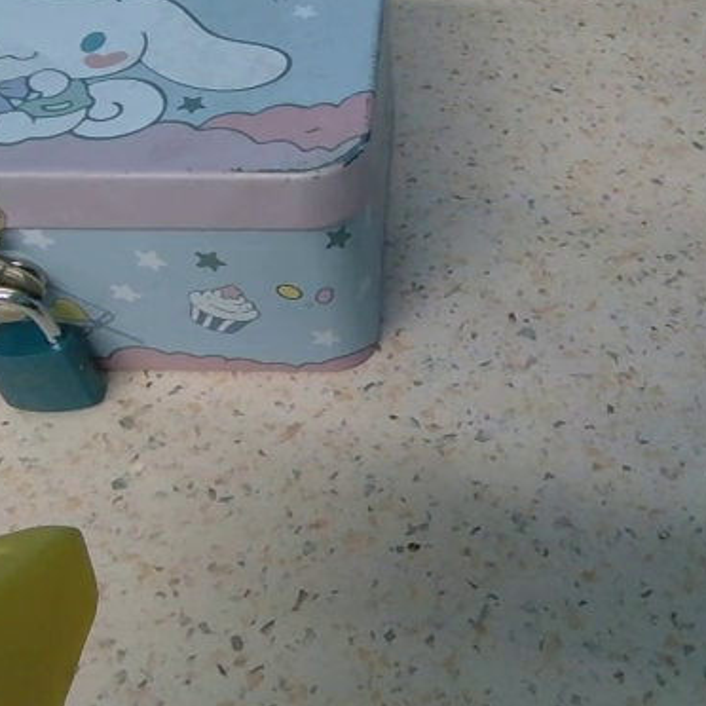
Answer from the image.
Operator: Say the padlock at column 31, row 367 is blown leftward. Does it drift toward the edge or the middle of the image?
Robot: the edge
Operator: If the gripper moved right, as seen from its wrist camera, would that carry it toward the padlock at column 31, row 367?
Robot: no
